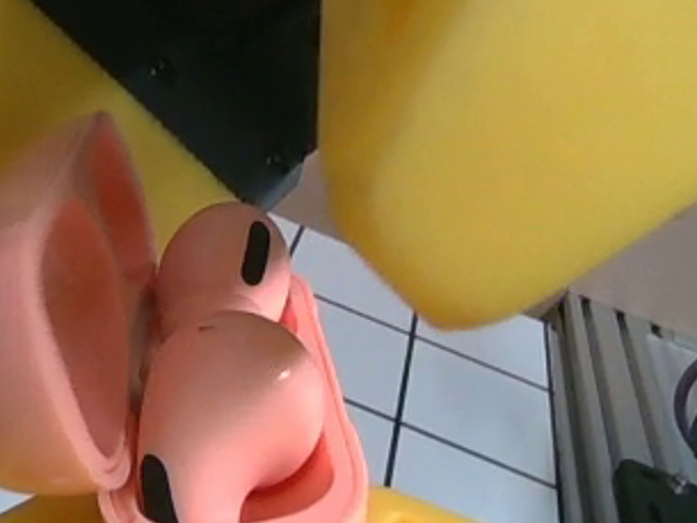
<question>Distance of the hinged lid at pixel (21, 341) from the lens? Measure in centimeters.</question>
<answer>6.0 centimeters.</answer>
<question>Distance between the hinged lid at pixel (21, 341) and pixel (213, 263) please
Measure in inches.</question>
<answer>1.0 inches.</answer>
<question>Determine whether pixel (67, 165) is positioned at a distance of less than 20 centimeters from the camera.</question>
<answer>Yep.</answer>
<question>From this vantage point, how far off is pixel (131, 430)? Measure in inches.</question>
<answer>2.8 inches.</answer>
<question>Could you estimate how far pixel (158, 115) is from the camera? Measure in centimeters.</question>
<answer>13.1 centimeters.</answer>
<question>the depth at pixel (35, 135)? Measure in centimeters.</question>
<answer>11.1 centimeters.</answer>
